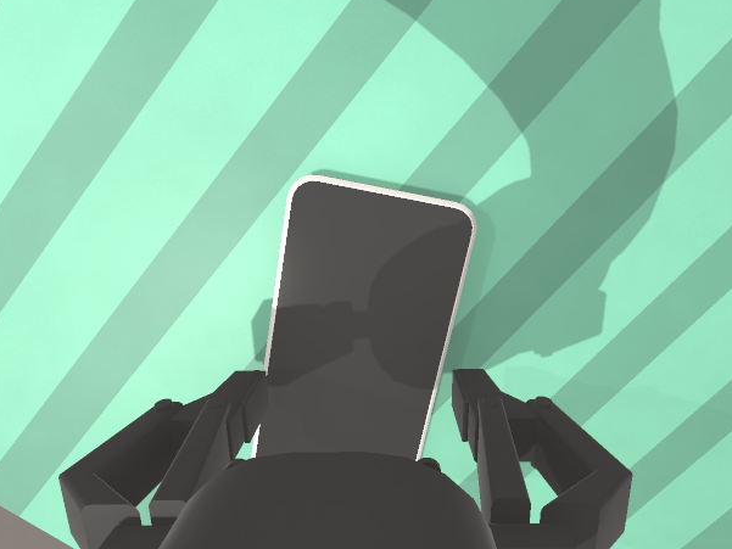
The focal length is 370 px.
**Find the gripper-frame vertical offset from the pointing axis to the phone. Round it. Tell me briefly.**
Around 0.02 meters up, I think.

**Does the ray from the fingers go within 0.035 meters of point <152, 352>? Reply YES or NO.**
NO

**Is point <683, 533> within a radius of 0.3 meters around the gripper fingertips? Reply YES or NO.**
YES

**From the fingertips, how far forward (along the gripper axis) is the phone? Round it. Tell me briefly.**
I'd say 0.01 meters.

